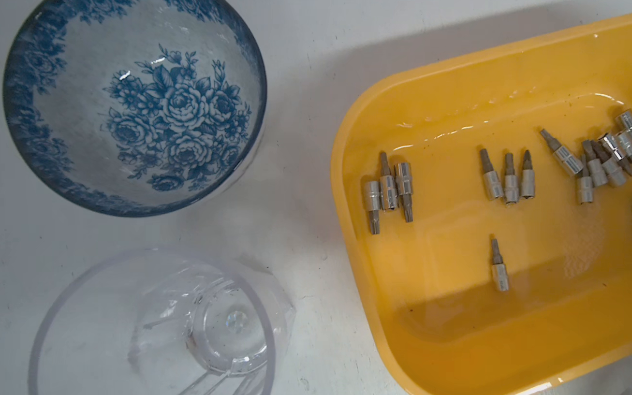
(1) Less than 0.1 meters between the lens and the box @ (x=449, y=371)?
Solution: no
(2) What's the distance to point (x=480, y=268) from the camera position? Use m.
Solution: 0.210 meters
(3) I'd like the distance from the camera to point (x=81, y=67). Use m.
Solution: 0.201 meters
